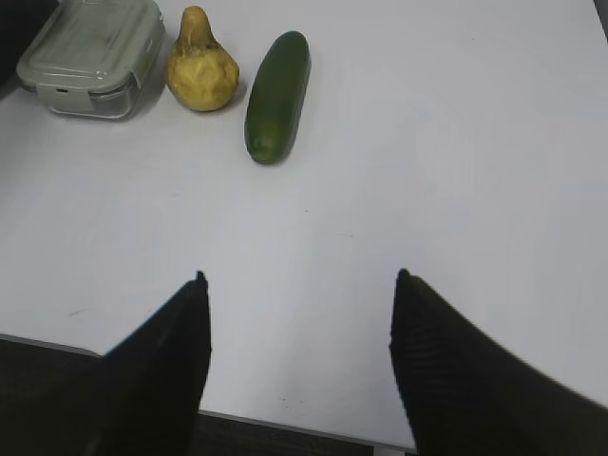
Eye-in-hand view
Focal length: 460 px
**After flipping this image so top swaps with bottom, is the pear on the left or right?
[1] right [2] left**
[2] left

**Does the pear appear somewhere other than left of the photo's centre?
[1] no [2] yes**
[1] no

